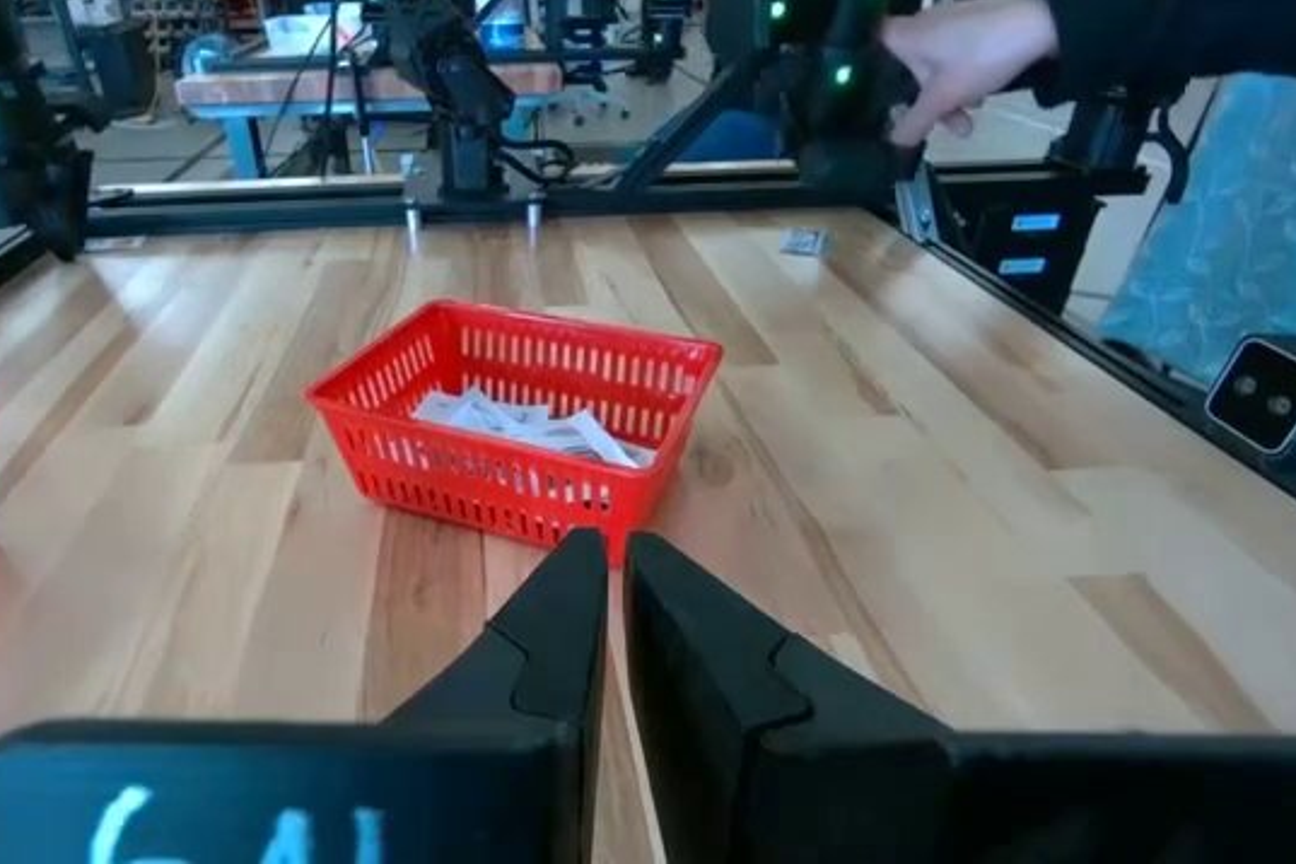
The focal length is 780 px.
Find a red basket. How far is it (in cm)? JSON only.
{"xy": [524, 491], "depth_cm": 30.1}
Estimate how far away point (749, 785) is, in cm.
6.2
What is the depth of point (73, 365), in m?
0.482
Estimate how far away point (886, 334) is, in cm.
49.5
